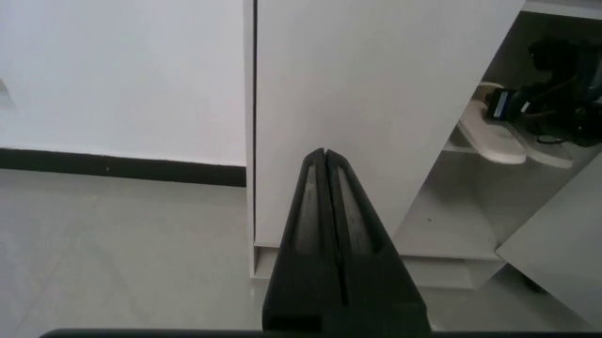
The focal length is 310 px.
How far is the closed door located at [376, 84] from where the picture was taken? 14.1 in.
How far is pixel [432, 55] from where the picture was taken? 13.2 in.
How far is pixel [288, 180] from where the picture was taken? 18.3 in.
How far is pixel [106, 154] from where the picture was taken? 30.9 in.
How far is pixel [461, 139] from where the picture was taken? 19.5 in.
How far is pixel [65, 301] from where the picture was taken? 24.2 in.
